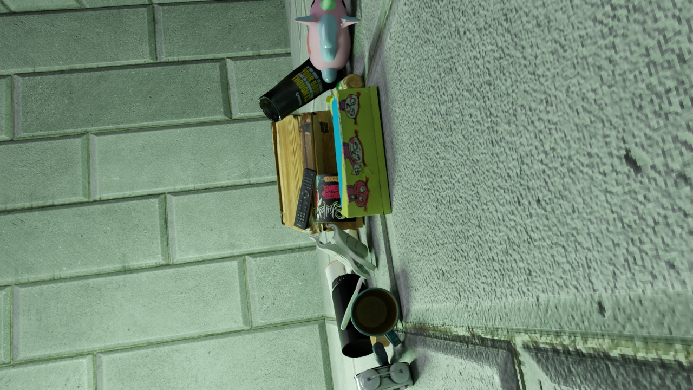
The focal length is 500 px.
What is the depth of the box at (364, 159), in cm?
88.0
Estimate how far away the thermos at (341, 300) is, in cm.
117.0
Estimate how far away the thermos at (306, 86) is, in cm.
113.5
